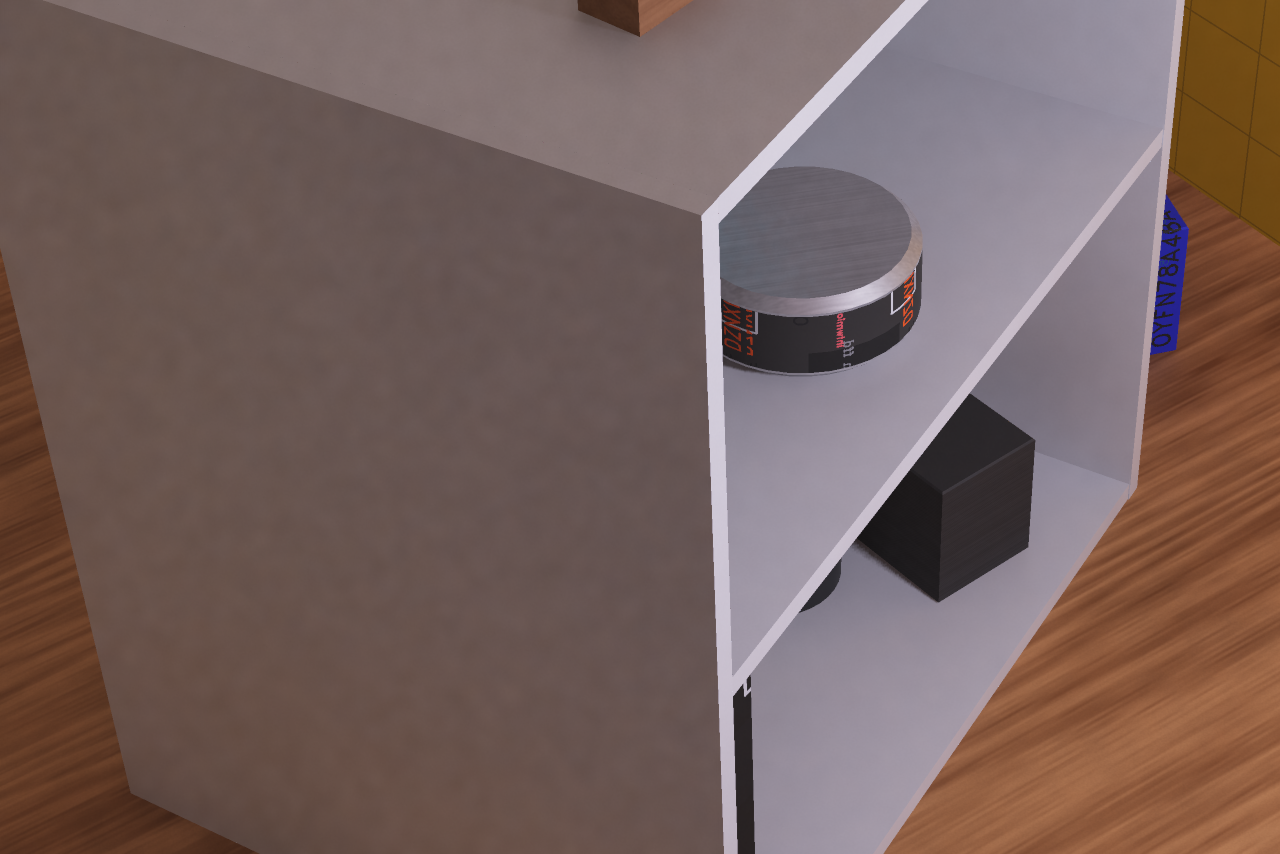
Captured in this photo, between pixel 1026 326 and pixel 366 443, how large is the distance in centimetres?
39.1

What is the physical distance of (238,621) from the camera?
39.52 inches

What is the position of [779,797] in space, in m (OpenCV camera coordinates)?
(0.054, 0.143, 1.095)

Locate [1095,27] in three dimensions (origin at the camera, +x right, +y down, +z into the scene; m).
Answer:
(0.174, -0.153, 1.087)

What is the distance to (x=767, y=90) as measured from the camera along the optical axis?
2.633 ft

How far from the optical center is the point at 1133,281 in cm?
115.2

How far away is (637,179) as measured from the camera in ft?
2.533

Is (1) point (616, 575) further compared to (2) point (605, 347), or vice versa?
(1) point (616, 575)

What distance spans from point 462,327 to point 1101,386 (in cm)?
43.3

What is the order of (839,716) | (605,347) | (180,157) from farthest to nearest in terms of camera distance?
(839,716) > (180,157) > (605,347)

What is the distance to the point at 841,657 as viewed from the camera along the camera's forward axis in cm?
115.0

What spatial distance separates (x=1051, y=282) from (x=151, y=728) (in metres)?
0.379

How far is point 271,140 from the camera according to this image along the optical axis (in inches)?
32.90

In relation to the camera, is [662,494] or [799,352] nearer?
[662,494]

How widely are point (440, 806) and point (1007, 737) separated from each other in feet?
0.811

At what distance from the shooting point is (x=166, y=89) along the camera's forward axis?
0.848 meters

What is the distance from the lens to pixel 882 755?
1.109m
